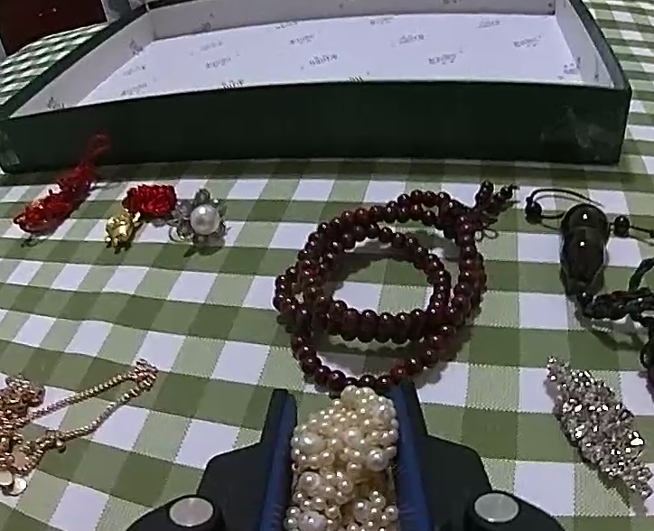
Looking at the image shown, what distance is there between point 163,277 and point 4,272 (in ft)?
0.29

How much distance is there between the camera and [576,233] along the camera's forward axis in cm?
16.3

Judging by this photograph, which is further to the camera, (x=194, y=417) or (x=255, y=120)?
(x=255, y=120)

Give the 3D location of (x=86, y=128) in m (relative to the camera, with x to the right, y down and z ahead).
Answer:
(-0.121, -0.069, 0.254)

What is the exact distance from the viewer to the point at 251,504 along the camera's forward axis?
0.08 metres

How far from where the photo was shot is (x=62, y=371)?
0.17 metres

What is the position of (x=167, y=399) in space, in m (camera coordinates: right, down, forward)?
(-0.047, 0.039, 0.155)

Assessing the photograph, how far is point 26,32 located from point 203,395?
89.98 inches

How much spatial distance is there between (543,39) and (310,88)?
0.19 meters

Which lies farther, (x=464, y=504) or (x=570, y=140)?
(x=570, y=140)

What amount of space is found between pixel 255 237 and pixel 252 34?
0.826 feet

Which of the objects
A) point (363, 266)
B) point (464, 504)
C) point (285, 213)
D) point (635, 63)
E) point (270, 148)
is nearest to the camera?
point (464, 504)

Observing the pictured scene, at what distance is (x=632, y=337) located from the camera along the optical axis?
144 mm

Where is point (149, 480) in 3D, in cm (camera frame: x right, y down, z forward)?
(-4.8, 5.7, 13.5)

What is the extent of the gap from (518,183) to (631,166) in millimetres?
55

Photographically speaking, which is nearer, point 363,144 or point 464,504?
point 464,504

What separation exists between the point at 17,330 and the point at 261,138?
0.431ft

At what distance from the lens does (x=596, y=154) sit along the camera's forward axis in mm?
205

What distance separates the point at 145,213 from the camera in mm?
225

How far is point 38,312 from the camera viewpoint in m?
0.19

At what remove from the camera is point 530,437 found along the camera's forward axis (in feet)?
0.42

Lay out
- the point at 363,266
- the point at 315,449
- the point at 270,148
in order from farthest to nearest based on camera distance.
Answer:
the point at 270,148, the point at 363,266, the point at 315,449

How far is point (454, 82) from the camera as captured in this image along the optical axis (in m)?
0.20
